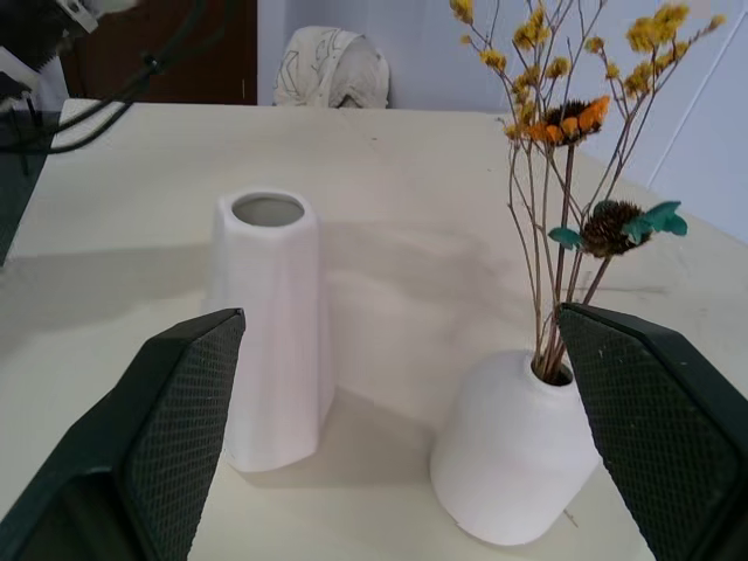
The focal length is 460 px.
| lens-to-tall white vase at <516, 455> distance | 20.7 cm |
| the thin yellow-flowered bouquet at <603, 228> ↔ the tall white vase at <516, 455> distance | 10.7 cm |
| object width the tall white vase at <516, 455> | 6.7 cm |
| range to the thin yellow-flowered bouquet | 18.1 cm |
